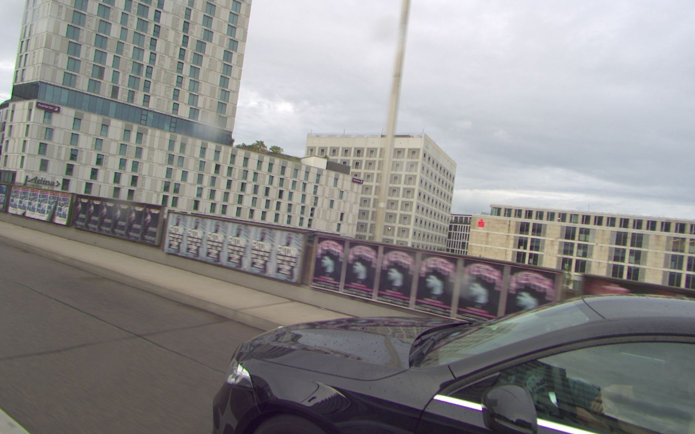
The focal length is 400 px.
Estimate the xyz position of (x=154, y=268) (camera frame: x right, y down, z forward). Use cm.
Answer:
(-407, 104, 821)

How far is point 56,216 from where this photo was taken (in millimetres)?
11188

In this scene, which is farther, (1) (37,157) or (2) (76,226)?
(1) (37,157)

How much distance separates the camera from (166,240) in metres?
8.77

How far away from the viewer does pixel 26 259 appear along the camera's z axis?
8018mm

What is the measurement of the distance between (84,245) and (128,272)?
3971 millimetres

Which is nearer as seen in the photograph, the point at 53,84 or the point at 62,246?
the point at 62,246

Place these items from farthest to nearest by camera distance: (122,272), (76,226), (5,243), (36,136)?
(36,136) → (76,226) → (5,243) → (122,272)

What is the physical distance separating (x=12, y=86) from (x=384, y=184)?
101184mm

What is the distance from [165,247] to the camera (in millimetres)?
8741

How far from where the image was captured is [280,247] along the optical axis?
23.8ft

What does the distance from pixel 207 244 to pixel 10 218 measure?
932 centimetres

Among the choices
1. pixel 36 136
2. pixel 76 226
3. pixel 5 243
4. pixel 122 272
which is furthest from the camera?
pixel 36 136

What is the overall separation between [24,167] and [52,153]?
17.8 feet

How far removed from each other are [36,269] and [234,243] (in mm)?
3495

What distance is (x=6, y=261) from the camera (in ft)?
24.7

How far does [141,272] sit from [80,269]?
1327 mm

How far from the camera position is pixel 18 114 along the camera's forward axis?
75.7m

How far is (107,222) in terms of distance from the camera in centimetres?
991

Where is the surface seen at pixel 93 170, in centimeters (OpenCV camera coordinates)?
(-5055, -886, 7772)

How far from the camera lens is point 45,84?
72933 mm

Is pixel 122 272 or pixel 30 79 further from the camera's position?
pixel 30 79

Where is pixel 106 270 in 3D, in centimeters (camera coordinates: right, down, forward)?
(-455, 98, 736)
